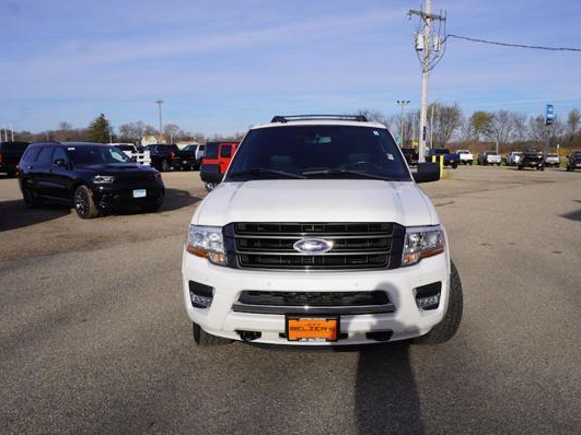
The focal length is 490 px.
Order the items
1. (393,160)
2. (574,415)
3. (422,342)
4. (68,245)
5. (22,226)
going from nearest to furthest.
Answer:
(574,415) → (422,342) → (393,160) → (68,245) → (22,226)

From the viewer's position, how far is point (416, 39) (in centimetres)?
2607

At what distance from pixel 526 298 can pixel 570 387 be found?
213cm

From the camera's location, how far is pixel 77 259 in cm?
733

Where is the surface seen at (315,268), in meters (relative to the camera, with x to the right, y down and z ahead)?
(0.16, 0.33, 3.16)

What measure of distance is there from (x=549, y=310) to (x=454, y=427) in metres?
2.64

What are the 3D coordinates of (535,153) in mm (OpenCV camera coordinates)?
(21804, -5693, 43131)

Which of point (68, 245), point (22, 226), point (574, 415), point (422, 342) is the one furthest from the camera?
point (22, 226)

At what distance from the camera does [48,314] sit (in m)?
4.88

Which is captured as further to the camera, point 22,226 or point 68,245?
point 22,226

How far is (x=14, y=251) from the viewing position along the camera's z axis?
26.0ft

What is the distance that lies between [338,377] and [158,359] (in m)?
1.40

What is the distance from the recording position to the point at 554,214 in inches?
487

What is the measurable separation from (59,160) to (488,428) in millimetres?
11270

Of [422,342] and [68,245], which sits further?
[68,245]

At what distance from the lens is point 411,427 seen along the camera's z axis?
2.81m

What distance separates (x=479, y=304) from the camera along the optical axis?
5042 mm

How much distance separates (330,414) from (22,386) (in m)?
2.12

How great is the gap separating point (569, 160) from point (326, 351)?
150ft

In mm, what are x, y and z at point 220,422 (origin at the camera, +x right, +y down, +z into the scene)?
(-413, 1213, 2909)

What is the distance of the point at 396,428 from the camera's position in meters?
2.79

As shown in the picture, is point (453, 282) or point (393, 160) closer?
point (453, 282)

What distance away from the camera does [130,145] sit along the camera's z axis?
3272 centimetres
